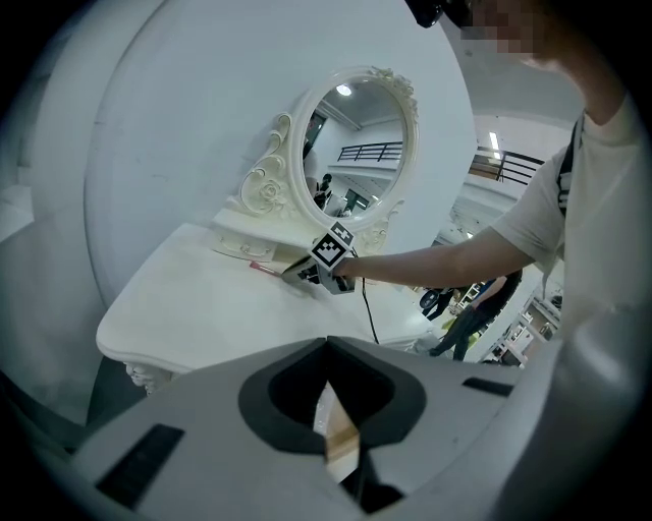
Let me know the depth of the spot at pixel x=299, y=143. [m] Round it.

Its depth is about 0.40 metres.

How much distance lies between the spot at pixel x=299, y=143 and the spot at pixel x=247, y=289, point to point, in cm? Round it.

That's roughly 43 centimetres.

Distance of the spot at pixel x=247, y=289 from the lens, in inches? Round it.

Around 12 inches.

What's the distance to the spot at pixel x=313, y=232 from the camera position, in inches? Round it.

The spot at pixel x=313, y=232 sits about 23 inches away.

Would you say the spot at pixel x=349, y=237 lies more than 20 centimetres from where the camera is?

yes

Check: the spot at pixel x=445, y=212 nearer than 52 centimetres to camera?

no

